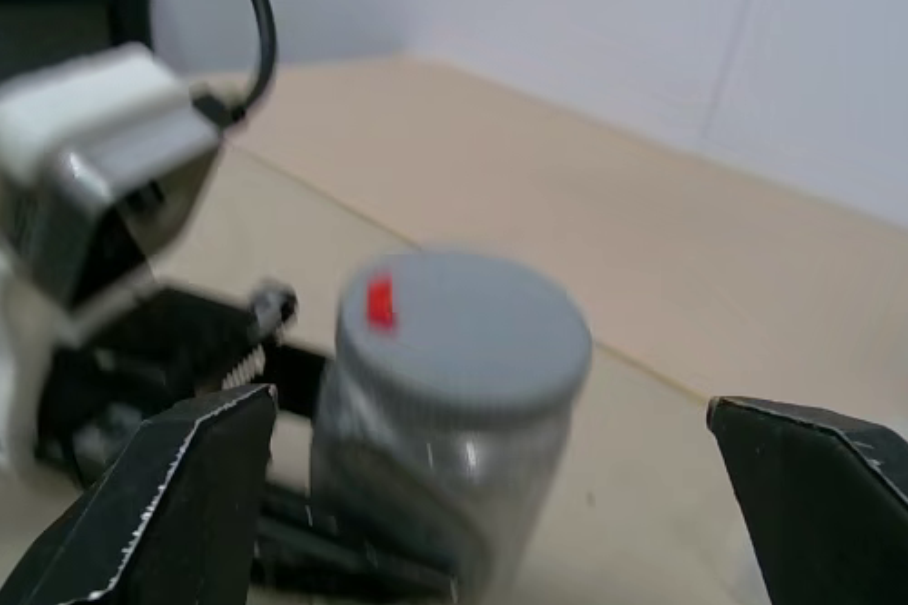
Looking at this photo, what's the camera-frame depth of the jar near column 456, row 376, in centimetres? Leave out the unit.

13.1

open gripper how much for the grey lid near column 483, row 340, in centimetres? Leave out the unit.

5.0

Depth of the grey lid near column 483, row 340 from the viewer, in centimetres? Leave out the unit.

14.0

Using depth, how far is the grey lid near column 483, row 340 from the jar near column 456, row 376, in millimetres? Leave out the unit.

12

